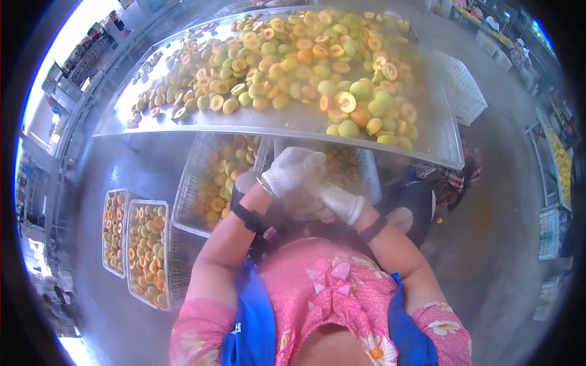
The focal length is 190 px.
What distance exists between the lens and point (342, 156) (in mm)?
843

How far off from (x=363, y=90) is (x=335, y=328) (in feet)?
1.95

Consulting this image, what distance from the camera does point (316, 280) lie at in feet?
0.84

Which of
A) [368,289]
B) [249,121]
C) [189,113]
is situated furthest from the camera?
[189,113]

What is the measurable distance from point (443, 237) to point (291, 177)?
93.1 centimetres

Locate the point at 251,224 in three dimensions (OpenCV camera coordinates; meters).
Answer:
(-0.096, 0.072, 0.348)

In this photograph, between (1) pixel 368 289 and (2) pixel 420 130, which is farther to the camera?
(2) pixel 420 130

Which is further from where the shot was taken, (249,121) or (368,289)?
(249,121)

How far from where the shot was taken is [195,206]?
29.61 inches

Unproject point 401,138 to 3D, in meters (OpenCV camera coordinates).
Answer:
(0.287, -0.139, 0.469)

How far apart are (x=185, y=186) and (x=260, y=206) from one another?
54.8cm

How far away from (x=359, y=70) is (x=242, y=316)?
0.82m

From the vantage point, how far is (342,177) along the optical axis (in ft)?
2.49

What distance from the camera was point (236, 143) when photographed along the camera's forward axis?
0.85 metres

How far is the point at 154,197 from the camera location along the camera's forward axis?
3.374ft

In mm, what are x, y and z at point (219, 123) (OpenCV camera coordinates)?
(-284, -223, 579)

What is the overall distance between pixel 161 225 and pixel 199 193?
0.789ft

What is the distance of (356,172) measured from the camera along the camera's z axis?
80.9 centimetres

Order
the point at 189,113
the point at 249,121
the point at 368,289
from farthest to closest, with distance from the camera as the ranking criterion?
1. the point at 189,113
2. the point at 249,121
3. the point at 368,289

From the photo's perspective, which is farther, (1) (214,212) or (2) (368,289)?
(1) (214,212)

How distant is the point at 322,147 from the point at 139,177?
135.1cm

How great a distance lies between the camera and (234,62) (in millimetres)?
590

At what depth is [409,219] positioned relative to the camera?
36.9 cm
